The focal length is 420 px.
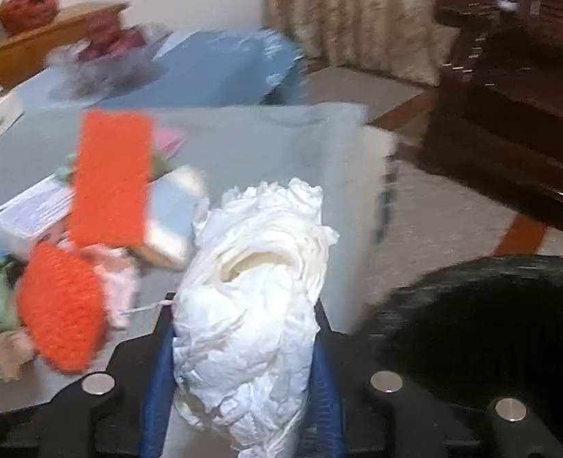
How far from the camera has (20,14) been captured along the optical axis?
115.4 cm

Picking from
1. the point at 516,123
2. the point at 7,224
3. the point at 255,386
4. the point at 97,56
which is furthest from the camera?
the point at 516,123

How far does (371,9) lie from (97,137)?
2.115 metres

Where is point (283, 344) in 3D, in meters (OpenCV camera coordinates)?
(0.001, 0.028, 0.100)

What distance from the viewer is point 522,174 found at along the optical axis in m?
1.116

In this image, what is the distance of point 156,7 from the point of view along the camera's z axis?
190.1cm

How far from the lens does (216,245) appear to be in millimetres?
116

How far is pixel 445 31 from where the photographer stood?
72.57 inches

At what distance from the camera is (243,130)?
526 mm

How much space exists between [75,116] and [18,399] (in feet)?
1.663

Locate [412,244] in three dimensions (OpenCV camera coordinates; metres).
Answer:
(0.358, 0.045, 1.118)

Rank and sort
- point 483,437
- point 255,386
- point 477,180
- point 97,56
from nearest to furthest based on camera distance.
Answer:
point 483,437, point 255,386, point 97,56, point 477,180

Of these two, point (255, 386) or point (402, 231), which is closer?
point (255, 386)

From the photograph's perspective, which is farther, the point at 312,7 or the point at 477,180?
the point at 312,7

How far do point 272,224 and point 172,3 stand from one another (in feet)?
7.441

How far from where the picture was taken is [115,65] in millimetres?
676

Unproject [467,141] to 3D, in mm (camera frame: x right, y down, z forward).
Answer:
(591, -263, 1215)

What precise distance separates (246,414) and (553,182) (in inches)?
49.57

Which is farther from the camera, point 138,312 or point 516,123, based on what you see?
point 516,123

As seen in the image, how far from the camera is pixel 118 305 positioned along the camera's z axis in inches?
11.64

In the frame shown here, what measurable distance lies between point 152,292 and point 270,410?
0.254 m

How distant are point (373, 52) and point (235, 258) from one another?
2333mm

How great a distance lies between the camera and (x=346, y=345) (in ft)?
0.323
